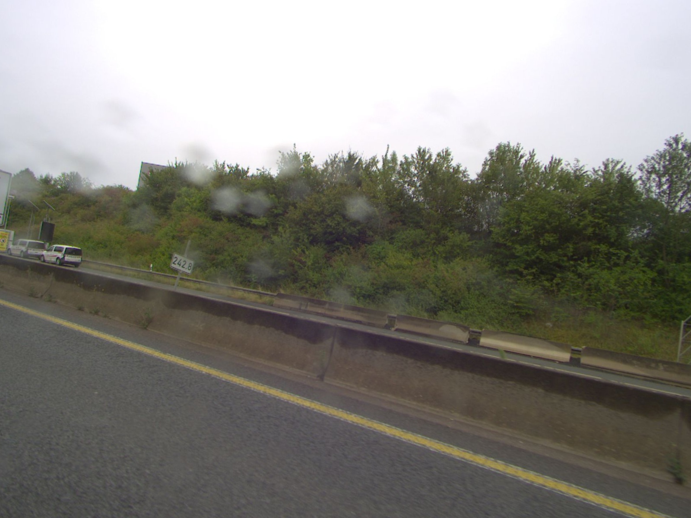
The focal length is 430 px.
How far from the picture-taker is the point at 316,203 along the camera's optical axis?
1491 inches

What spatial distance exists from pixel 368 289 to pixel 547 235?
12.0m

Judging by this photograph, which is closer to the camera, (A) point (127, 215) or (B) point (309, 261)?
(B) point (309, 261)

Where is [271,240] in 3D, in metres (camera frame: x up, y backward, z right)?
(1.70, -40.92, -7.12)

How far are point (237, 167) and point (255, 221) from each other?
1793 cm

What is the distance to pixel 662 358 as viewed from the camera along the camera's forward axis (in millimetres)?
18402

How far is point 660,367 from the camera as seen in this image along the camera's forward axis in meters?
18.3

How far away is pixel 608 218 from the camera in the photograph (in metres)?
27.3

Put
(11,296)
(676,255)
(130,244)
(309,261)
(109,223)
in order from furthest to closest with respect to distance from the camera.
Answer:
(109,223) → (130,244) → (309,261) → (676,255) → (11,296)

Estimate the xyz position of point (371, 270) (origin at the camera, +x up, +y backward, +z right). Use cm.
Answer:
(-81, -3275, 196)

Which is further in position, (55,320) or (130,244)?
(130,244)

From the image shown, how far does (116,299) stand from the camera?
8.81 metres

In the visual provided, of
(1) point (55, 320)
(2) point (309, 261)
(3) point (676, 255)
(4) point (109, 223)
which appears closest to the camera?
(1) point (55, 320)

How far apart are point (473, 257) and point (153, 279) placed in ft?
85.7

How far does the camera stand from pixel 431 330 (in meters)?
22.7

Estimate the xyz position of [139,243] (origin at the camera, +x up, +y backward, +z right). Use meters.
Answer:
(1.49, -42.36, -20.88)

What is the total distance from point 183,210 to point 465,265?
3450 cm

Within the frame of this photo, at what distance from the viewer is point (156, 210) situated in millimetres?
55282

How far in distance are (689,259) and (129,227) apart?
5152 centimetres

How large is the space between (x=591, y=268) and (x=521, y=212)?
5.62m

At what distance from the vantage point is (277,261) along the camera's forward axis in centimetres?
3382

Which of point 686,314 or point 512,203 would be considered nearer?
point 686,314

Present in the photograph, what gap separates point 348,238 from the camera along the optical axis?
124 feet
